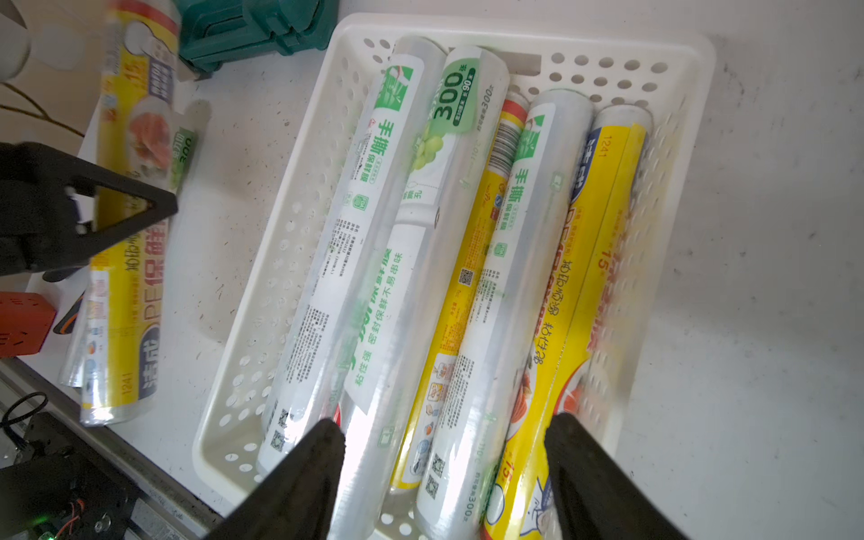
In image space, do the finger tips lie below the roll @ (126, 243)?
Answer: yes
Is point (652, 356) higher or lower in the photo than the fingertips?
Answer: higher
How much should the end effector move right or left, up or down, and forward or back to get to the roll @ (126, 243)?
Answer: 21 cm left, 1 cm up, 13 cm forward
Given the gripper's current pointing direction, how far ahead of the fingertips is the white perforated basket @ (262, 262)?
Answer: 15 cm
